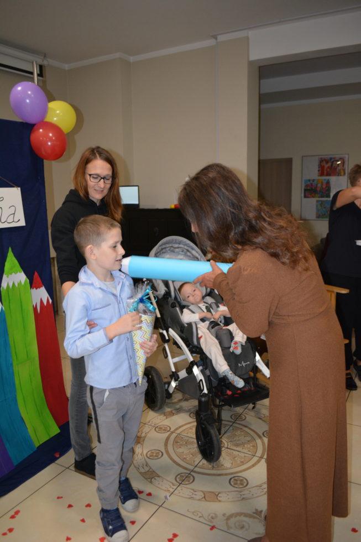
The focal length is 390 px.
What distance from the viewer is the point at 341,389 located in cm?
137

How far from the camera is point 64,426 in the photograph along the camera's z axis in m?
2.49

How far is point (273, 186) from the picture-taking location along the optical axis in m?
8.51

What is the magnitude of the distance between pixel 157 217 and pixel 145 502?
142 inches

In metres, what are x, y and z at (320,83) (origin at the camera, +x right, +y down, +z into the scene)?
(2.30, -3.06, 6.46)

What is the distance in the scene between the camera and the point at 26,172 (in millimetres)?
2170

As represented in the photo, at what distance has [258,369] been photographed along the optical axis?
3275 mm

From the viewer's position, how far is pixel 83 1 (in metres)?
3.72

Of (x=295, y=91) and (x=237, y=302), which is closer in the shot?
(x=237, y=302)

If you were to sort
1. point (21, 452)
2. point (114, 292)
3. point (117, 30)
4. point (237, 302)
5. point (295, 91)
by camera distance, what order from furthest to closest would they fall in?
point (295, 91), point (117, 30), point (21, 452), point (114, 292), point (237, 302)

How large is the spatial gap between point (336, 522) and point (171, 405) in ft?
4.29

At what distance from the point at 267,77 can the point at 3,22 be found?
13.5ft

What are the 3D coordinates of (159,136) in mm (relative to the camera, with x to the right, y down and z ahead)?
(-283, -1807, 5320)

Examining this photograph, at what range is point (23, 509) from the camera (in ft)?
6.26

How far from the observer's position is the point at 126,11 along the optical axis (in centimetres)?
396

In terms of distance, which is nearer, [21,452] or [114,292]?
[114,292]

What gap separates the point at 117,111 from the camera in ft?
17.3

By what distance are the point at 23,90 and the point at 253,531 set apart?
2.41 metres

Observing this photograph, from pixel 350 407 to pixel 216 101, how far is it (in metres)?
3.67

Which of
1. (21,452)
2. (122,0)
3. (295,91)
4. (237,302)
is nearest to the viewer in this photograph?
(237,302)

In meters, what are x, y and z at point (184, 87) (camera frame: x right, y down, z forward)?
(0.05, -2.34, 5.03)

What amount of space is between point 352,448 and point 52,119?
8.63 feet

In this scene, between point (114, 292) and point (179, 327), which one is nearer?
point (114, 292)
